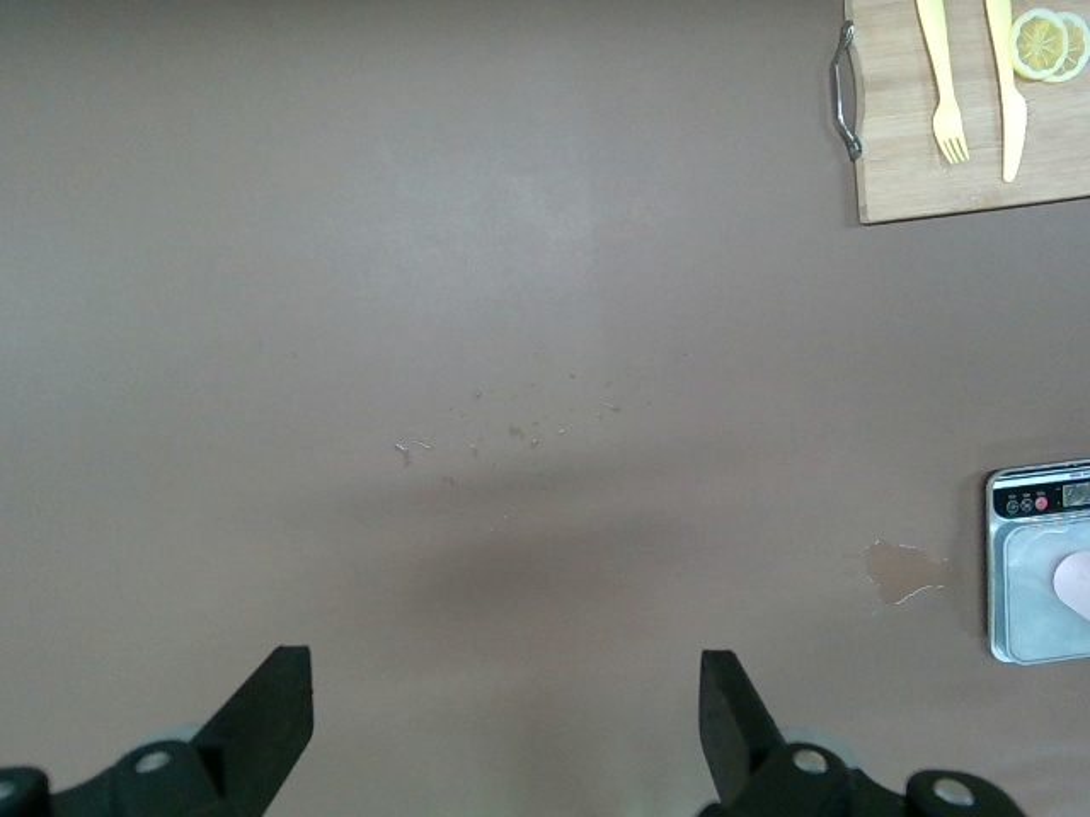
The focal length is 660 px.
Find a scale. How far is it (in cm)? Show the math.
Pixel: (1039, 502)
Opposite edges: (1038, 465), (1038, 662)
Size in the image = 662 - 465 = 197 px
Physical size ≈ 20.2 cm
Distance from the camera = focal length · physical size / size in the image = 660 · 20.2 / 197 = 67.7 cm
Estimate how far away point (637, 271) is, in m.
0.615
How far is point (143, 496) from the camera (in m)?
0.624
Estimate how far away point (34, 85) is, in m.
0.567
